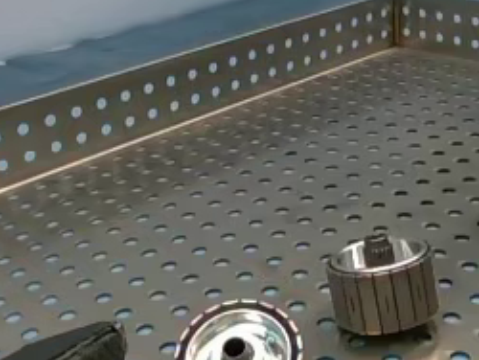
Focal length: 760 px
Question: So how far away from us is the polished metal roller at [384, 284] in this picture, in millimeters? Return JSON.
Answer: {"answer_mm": 256}

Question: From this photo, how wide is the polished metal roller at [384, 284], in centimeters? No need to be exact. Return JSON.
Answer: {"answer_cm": 4}

